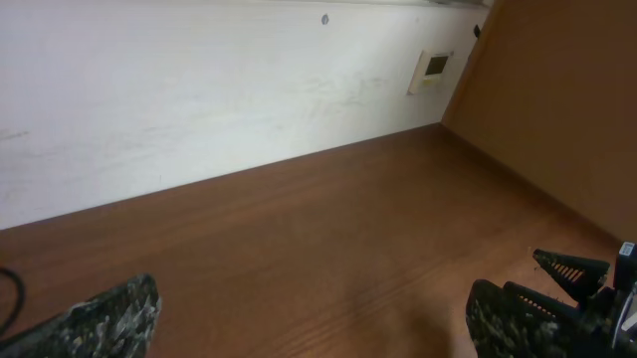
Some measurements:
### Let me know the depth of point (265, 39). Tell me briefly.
I'd estimate 0.592 m.

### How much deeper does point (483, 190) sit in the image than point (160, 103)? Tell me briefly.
0.312 m farther.

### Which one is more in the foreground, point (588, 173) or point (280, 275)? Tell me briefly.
Point (280, 275).

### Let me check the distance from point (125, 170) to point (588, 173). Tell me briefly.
approx 1.080 m

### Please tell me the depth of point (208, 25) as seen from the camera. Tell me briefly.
The depth is 0.521 m.

